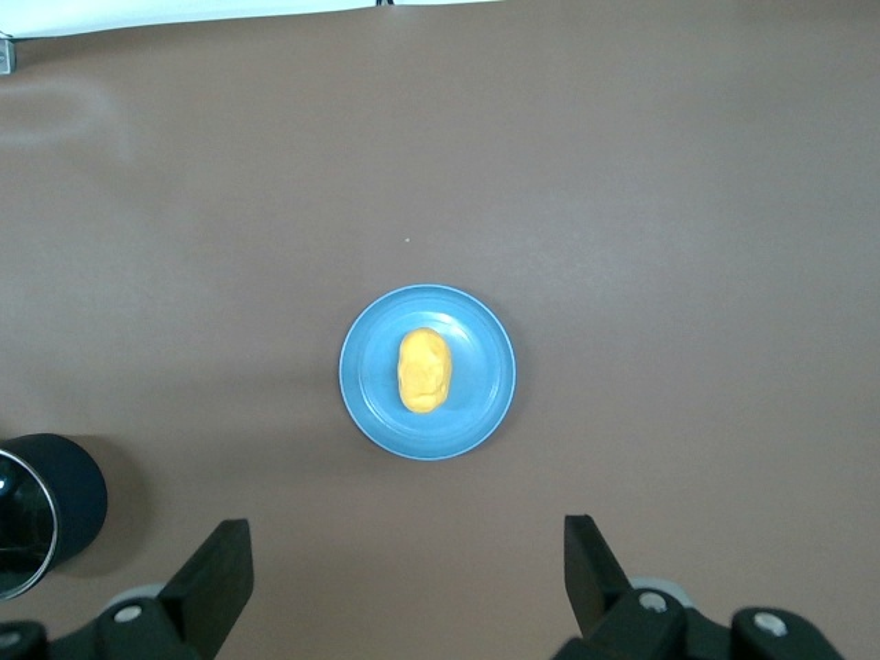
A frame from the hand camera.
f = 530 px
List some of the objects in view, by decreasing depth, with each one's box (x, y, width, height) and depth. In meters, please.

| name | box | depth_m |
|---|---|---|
| blue plate | [340, 285, 176, 176] | 0.607 |
| dark blue cup | [0, 433, 107, 168] | 0.562 |
| yellow oval object | [397, 327, 55, 87] | 0.558 |

